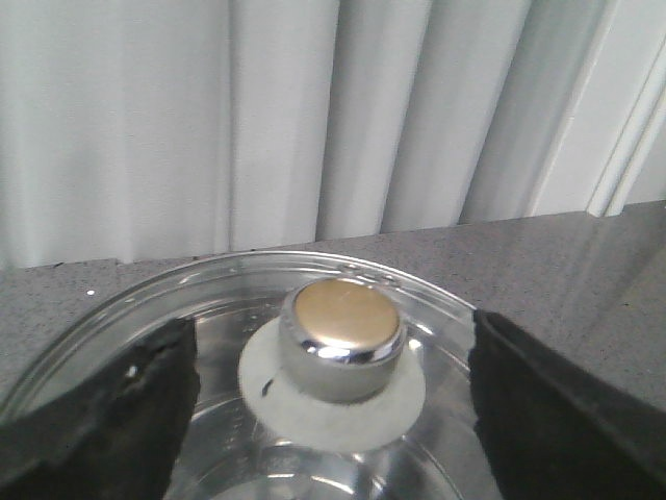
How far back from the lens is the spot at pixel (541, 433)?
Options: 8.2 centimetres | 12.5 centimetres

8.2 centimetres

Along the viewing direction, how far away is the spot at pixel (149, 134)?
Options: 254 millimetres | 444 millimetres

444 millimetres

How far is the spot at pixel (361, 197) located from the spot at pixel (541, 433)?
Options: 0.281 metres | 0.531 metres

0.531 metres

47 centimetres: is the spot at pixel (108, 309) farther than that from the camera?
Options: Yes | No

No

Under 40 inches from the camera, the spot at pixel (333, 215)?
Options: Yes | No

Yes

